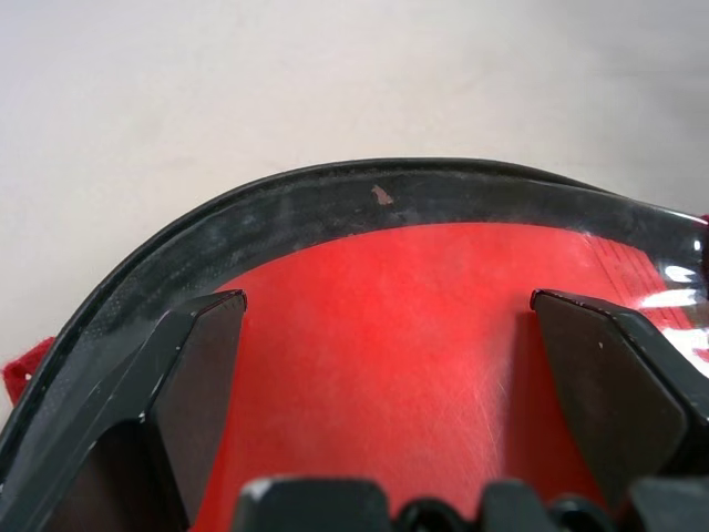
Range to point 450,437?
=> 91 millimeters.
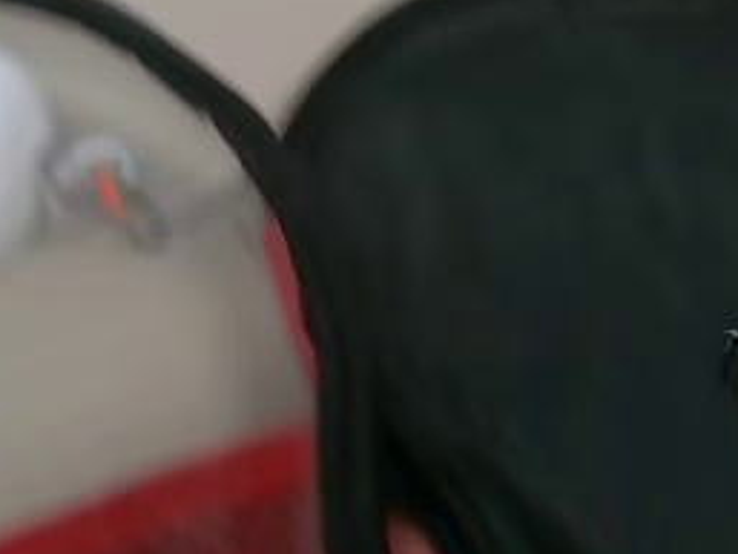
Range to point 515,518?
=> 181 millimeters.
